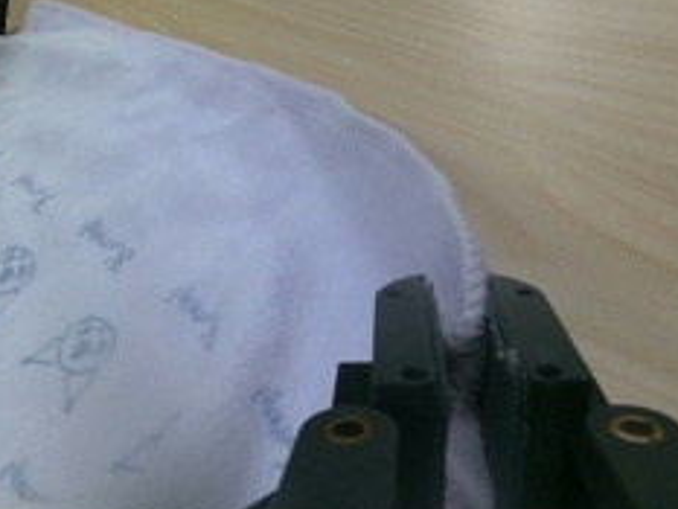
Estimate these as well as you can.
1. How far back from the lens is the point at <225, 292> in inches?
6.9
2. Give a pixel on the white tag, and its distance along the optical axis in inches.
No white tag visible
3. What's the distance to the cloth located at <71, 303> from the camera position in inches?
7.6
